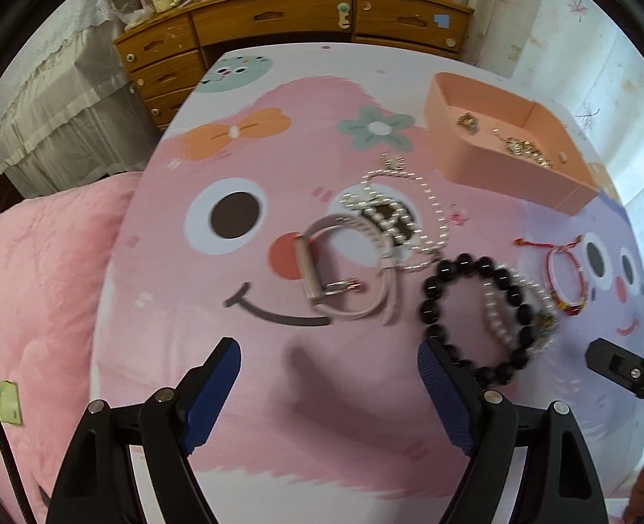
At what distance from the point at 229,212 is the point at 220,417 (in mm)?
144

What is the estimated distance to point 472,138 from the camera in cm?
21.6

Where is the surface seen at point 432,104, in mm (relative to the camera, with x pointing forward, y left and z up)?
(201, -103, 148)

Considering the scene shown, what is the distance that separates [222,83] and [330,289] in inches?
12.00

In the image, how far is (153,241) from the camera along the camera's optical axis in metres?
0.183

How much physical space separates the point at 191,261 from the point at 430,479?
220 mm

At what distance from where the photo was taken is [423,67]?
0.925ft

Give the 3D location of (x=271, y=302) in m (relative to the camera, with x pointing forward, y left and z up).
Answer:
(0.162, 0.032, -0.025)

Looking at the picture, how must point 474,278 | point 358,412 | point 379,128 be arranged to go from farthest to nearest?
point 379,128
point 474,278
point 358,412

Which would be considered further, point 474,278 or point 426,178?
point 426,178

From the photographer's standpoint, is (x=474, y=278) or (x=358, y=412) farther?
(x=474, y=278)

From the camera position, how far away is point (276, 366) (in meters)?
0.147

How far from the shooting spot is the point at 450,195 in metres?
0.190

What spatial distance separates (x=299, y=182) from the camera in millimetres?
197

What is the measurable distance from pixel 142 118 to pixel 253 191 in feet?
3.752

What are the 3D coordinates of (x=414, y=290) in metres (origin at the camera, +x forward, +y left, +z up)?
(0.162, -0.059, -0.018)

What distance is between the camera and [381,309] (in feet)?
0.521

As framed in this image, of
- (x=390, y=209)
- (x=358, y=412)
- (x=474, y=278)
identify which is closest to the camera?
(x=358, y=412)

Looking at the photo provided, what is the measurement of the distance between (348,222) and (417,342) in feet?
0.302

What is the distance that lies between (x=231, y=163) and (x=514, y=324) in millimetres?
259

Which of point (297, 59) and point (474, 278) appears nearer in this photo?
point (474, 278)

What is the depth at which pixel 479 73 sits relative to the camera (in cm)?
29.2

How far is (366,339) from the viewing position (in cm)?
15.2
